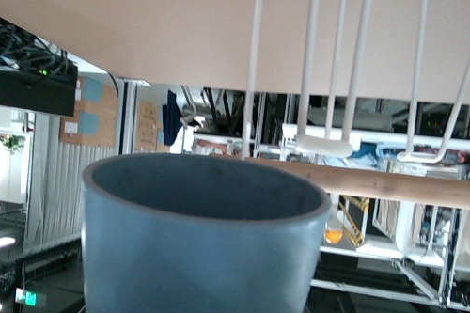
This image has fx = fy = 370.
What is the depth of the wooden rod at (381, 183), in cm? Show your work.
True size ≈ 1.3 cm
Edges: (380, 198), (383, 172)
Size in pixels = √((383 − 380)² + (198 − 172)²) = 26 px
Depth = focal length × true size / size in pixels = 370 × 1.3 / 26 = 18.5 cm
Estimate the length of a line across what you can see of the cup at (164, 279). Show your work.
True size ≈ 7.4 cm
Edges: (84, 279), (310, 279)
Size in pixels = 310 − 84 = 226 px
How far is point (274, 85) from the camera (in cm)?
76.7
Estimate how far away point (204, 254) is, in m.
0.096
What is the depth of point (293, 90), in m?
0.810
